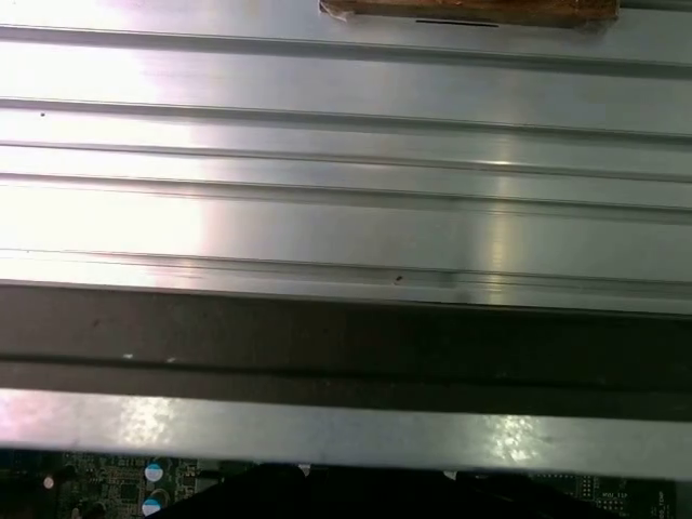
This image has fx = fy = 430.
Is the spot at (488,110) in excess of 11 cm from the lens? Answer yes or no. Yes
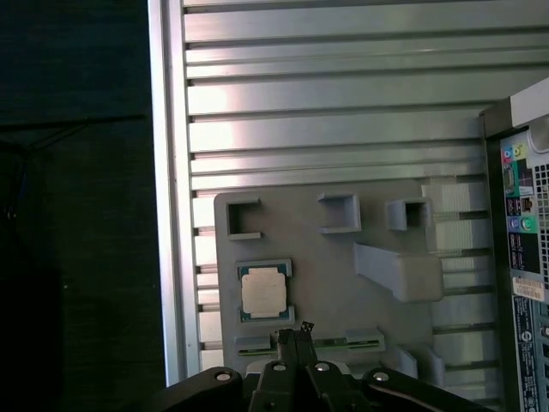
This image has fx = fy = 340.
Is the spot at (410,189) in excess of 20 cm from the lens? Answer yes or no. Yes
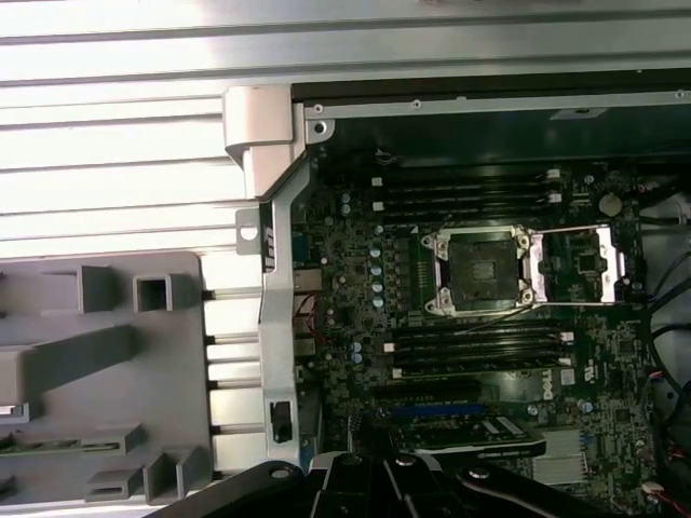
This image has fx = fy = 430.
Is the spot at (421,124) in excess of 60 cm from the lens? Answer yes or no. No
